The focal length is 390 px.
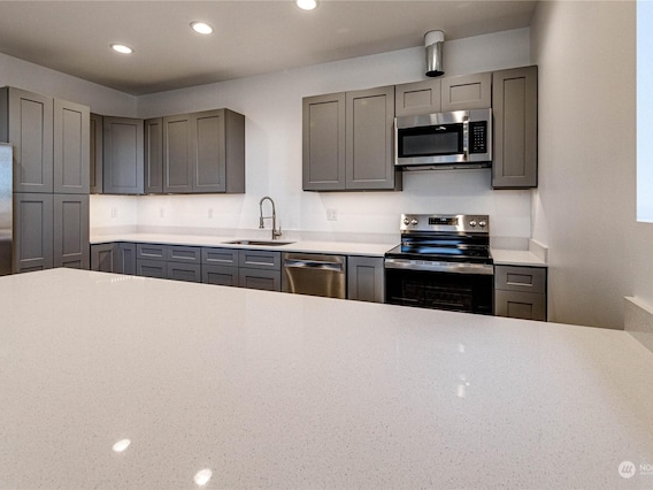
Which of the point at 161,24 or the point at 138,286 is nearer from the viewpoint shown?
the point at 138,286

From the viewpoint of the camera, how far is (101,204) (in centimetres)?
433

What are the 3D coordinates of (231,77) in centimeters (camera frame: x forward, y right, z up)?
(400, -97, 171)

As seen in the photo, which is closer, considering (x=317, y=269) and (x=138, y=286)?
(x=138, y=286)

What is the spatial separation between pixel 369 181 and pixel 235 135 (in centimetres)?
156

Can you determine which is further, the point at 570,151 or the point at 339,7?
the point at 339,7

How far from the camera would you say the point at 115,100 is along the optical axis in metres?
4.40

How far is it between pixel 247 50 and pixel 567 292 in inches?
119

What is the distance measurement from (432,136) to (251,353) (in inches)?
96.3

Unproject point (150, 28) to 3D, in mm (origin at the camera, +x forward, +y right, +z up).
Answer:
(2951, -1321, 1624)

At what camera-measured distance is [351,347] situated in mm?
811

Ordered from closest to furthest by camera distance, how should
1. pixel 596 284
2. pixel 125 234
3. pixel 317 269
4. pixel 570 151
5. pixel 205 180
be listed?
1. pixel 596 284
2. pixel 570 151
3. pixel 317 269
4. pixel 205 180
5. pixel 125 234

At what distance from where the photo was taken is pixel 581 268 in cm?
147

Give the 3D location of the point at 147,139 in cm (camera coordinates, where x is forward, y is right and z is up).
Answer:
(411, -186, 110)

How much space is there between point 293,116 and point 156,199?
197 centimetres

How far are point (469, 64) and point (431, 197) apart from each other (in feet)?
3.56

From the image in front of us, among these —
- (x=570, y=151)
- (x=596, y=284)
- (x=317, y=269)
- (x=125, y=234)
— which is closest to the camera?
(x=596, y=284)

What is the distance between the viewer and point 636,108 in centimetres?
94

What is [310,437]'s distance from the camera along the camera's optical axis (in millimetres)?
491

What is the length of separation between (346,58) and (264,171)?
132cm

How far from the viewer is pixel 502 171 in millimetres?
2686

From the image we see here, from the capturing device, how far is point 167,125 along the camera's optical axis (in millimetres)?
3995

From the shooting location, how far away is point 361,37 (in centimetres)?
307
